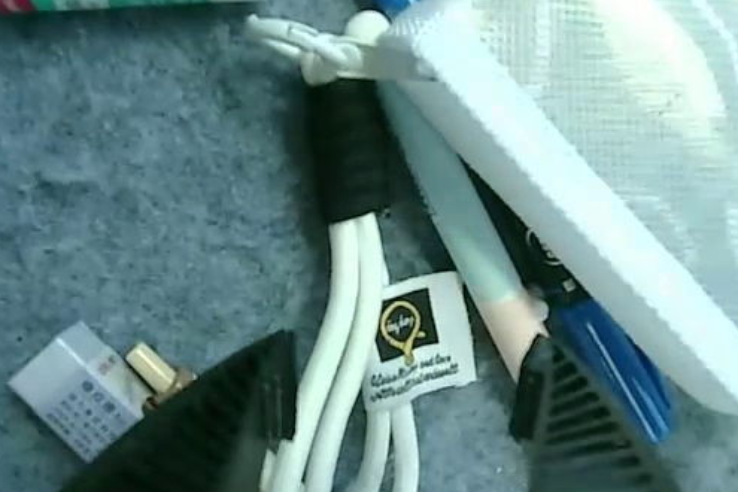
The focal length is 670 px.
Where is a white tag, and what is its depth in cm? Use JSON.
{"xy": [422, 352], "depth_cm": 15.2}
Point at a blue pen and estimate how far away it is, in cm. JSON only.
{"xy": [579, 318], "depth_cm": 16.0}
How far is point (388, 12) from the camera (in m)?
0.15
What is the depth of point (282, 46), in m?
0.15
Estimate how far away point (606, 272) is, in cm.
14.0
